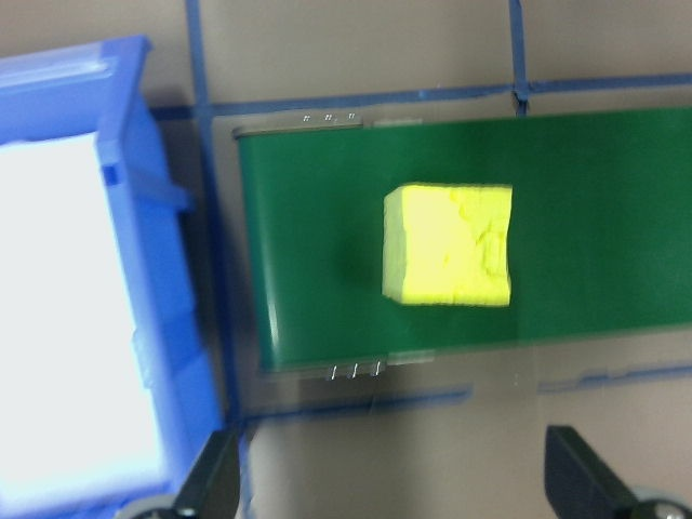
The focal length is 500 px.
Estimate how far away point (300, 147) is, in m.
0.310
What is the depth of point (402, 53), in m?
0.384
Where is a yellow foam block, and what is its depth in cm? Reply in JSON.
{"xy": [446, 231], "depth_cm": 27.8}
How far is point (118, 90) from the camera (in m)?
0.276
